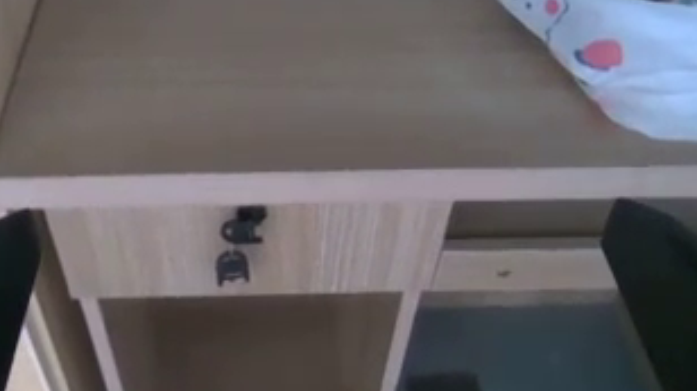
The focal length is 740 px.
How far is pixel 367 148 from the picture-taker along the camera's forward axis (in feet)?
1.72

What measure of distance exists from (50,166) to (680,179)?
428mm

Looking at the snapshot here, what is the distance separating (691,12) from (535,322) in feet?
2.87

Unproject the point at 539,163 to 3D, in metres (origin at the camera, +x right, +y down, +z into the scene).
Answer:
(0.127, -0.019, 0.527)

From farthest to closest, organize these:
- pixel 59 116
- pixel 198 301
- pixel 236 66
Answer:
1. pixel 198 301
2. pixel 236 66
3. pixel 59 116

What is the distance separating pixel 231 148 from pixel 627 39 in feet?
0.88

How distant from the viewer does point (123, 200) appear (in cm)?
49.3

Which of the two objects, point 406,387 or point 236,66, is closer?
point 236,66

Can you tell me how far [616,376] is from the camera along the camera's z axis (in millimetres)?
1251

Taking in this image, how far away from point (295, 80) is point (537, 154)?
0.18 meters

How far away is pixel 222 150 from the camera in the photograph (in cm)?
50.8

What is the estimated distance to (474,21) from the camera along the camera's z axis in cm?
64.4

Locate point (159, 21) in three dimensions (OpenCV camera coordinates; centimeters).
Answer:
(-15.5, -14.2, 61.0)

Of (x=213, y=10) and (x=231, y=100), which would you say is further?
(x=213, y=10)

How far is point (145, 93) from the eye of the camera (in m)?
0.54

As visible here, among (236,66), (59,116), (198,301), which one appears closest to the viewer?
(59,116)

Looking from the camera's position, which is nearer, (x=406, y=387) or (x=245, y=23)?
(x=245, y=23)

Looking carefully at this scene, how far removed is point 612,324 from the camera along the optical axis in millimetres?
1322

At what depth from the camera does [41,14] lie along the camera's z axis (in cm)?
60.4

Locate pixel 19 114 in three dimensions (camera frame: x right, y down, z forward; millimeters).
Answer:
(-237, -59, 516)

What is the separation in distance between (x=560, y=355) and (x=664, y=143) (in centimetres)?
78.8

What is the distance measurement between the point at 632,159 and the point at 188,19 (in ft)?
1.16

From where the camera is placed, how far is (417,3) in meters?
0.66
